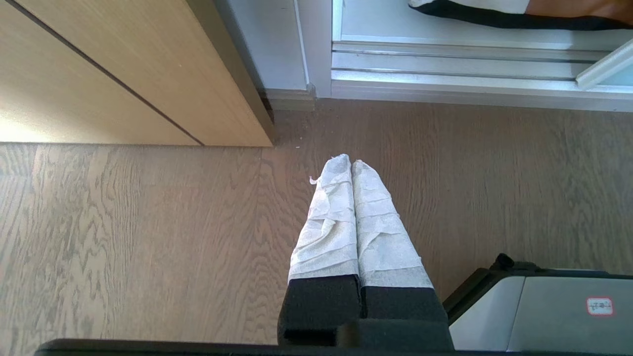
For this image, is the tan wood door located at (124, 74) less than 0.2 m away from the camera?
Nope
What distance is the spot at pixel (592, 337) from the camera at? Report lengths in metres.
0.415 m.
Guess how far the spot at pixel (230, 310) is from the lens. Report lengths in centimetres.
67.2 cm, roughly.
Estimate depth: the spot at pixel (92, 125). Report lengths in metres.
Somewhere near 0.609 m.
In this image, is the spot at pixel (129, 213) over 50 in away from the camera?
Nope
